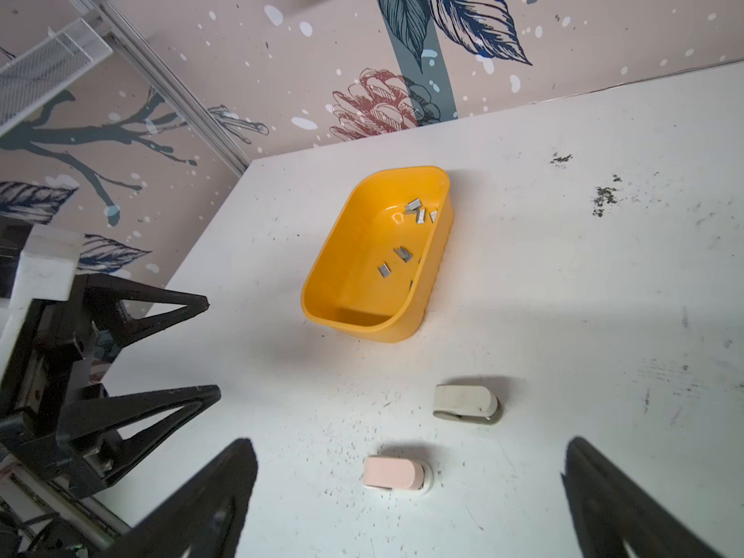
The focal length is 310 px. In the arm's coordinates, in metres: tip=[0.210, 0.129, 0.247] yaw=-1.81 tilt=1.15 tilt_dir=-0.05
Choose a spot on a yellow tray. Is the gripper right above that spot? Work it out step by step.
Yellow tray: at (375, 330)
Spot straight below the gripper: (511, 500)
Offset right in the picture ~ -0.104 m
Offset up in the picture ~ 0.140 m
Picture right, in the arm's axes = (cos(yaw), sin(yaw)) = (cos(-1.81), sin(-1.81)) = (-0.237, -0.972)
Picture up, in the arm's axes = (-sin(yaw), cos(yaw)) = (0.972, -0.237)
Move = offset right * picture right + offset up * picture up = -0.104 * (-0.237, -0.972) + 0.140 * (0.972, -0.237) = (0.161, 0.068) m
Goal = tip + move = (0.210, 0.129) + (0.161, 0.068) = (0.371, 0.197) m
Distance to move = sqrt(0.161**2 + 0.068**2) = 0.175 m
Lined up (within 0.02 m)? 0.175 >= 0.02, so no
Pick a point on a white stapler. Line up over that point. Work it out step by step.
White stapler: at (467, 403)
Spot straight below the gripper: (511, 500)
Offset right in the picture ~ -0.021 m
Offset up in the picture ~ 0.069 m
Picture right, in the arm's axes = (cos(yaw), sin(yaw)) = (cos(-1.81), sin(-1.81)) = (-0.237, -0.972)
Picture up, in the arm's axes = (-sin(yaw), cos(yaw)) = (0.972, -0.237)
Move = offset right * picture right + offset up * picture up = -0.021 * (-0.237, -0.972) + 0.069 * (0.972, -0.237) = (0.072, 0.004) m
Goal = tip + move = (0.210, 0.129) + (0.072, 0.004) = (0.282, 0.133) m
Distance to move = sqrt(0.072**2 + 0.004**2) = 0.072 m
Lined up already (within 0.02 m)? 0.072 >= 0.02, so no
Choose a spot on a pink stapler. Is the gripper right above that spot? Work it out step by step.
Pink stapler: at (397, 473)
Spot straight below the gripper: (511, 500)
Offset right in the picture ~ -0.092 m
Offset up in the picture ~ 0.020 m
Picture right, in the arm's axes = (cos(yaw), sin(yaw)) = (cos(-1.81), sin(-1.81)) = (-0.237, -0.972)
Picture up, in the arm's axes = (-sin(yaw), cos(yaw)) = (0.972, -0.237)
Move = offset right * picture right + offset up * picture up = -0.092 * (-0.237, -0.972) + 0.020 * (0.972, -0.237) = (0.041, 0.085) m
Goal = tip + move = (0.210, 0.129) + (0.041, 0.085) = (0.251, 0.214) m
Distance to move = sqrt(0.041**2 + 0.085**2) = 0.094 m
Lined up (within 0.02 m)? 0.094 >= 0.02, so no
